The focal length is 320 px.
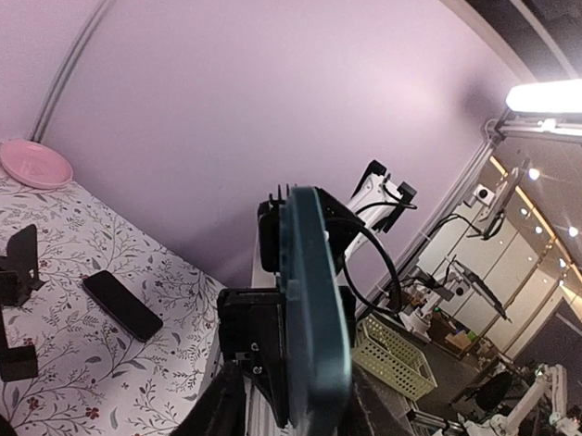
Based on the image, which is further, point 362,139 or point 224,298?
point 362,139

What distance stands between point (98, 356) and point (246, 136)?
1.774 ft

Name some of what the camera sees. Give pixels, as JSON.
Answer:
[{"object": "phone", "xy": [317, 322]}]

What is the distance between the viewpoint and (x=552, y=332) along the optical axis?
7.748 feet

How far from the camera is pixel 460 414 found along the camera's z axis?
2.596 m

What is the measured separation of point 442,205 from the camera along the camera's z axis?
756mm

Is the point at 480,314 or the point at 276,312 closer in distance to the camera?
the point at 276,312

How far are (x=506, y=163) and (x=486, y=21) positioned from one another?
6.472ft

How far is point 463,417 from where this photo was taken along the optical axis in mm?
2565

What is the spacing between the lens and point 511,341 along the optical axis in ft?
12.395

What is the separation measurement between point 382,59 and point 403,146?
0.217 meters

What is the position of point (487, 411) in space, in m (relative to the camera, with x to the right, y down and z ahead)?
(1.873, 1.855, 2.228)

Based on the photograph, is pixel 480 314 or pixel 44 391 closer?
pixel 44 391

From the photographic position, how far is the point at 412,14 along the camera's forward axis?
63.0 centimetres

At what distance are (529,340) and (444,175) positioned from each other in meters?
3.256

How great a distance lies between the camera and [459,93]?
0.685m

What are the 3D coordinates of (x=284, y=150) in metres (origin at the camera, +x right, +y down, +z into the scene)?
(-0.014, -0.155, 0.713)

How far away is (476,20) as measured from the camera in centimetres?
171.8
